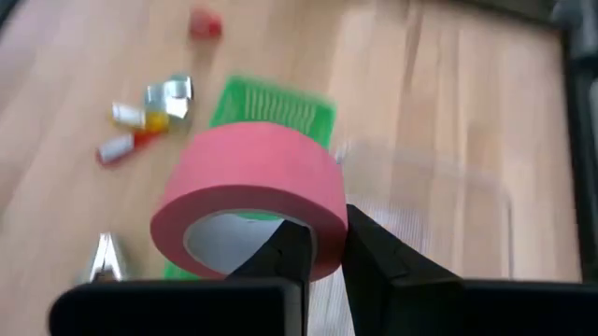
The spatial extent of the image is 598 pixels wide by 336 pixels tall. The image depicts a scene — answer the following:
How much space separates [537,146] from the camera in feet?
1.300

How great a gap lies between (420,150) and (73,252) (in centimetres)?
38.6

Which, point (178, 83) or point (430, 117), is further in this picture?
point (430, 117)

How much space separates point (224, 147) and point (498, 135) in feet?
1.353

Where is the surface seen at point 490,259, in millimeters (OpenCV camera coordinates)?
(218, 105, 341)

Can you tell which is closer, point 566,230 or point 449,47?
point 566,230

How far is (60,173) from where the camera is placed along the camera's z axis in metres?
0.303

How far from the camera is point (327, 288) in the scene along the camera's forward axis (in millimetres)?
307

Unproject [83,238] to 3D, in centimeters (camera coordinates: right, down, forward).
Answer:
(-20.7, 6.8, 28.9)

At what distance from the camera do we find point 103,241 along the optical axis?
28.4 cm

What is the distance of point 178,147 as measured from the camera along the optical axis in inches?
12.93

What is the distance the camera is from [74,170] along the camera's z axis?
1.003 feet

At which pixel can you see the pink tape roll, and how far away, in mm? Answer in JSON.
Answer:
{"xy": [248, 190], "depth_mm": 83}

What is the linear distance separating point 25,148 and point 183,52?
0.192 meters

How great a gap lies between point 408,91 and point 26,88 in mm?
442

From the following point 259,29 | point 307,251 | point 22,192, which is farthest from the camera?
point 259,29

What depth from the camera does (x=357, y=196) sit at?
341mm

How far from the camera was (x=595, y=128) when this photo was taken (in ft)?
1.291
